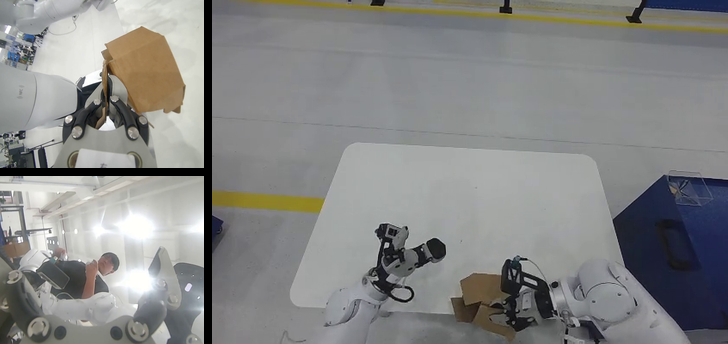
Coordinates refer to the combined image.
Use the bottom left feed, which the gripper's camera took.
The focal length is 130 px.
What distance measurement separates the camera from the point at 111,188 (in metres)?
6.034

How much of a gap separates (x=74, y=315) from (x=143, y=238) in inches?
200.19

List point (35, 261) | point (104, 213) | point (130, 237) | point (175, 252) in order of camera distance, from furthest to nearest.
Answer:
point (104, 213), point (130, 237), point (175, 252), point (35, 261)

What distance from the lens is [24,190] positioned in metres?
6.109

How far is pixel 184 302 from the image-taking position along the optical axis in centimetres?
55.3

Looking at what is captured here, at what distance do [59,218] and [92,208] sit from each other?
9.009 ft

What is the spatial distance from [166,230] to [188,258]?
44.50 inches

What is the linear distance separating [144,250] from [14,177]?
266.76 inches

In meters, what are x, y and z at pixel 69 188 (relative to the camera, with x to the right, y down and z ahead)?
(-1.766, -3.923, 6.666)

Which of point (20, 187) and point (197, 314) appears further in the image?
point (20, 187)

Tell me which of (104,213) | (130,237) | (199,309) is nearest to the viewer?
(199,309)

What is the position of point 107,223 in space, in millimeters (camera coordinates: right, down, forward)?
(262, -1842, 6630)

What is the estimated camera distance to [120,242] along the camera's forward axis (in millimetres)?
6066

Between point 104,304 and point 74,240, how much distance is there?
8.367 m

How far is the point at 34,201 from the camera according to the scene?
7462mm

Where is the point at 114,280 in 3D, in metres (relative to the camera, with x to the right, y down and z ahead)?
(0.550, 0.964, 6.483)

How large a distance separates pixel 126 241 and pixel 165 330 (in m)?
5.442

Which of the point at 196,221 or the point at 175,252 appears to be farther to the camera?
the point at 175,252

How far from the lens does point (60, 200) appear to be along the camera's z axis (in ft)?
25.118

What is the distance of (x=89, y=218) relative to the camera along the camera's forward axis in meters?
7.495

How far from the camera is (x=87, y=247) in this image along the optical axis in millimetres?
7808

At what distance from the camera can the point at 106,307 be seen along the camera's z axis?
61.5cm

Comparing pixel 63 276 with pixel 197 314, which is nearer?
pixel 63 276
